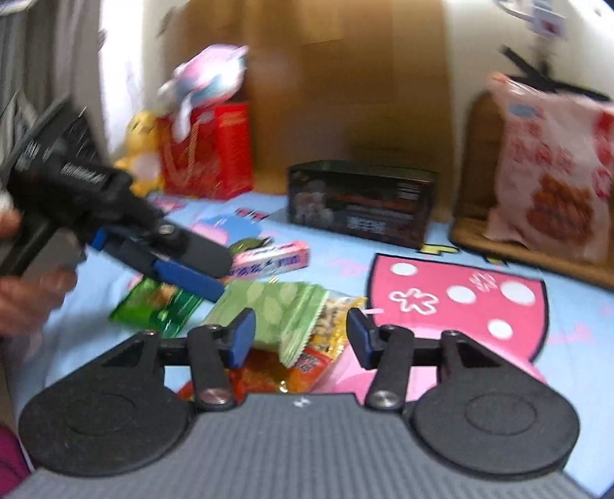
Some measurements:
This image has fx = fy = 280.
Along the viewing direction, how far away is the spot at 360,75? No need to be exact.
39 centimeters.
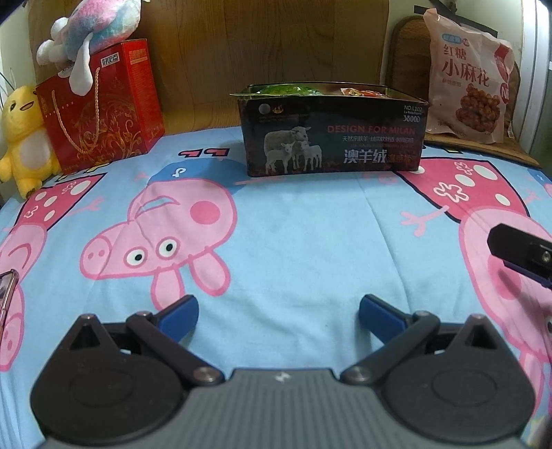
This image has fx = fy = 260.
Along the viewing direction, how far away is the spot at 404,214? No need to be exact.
21 centimeters.
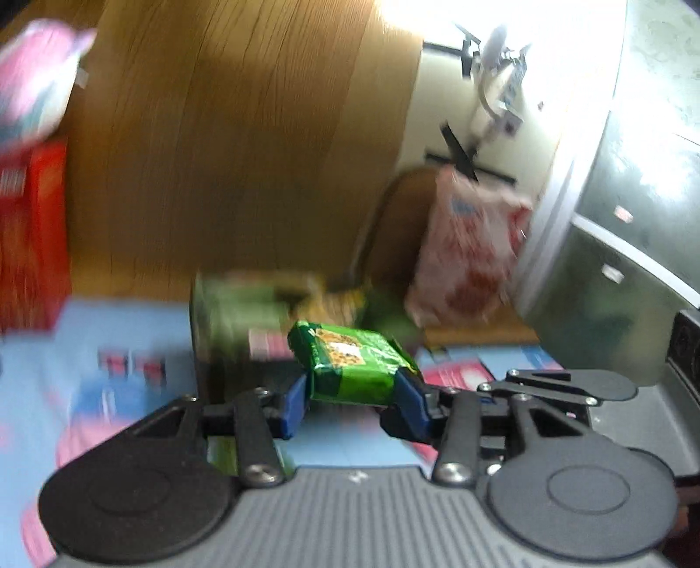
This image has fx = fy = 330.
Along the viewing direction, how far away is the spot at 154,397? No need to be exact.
24 centimeters.
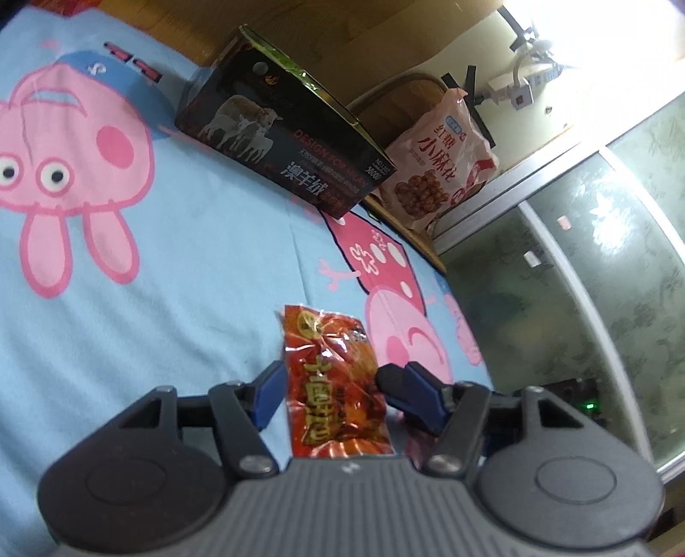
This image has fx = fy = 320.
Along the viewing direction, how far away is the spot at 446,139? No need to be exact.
45 centimeters.
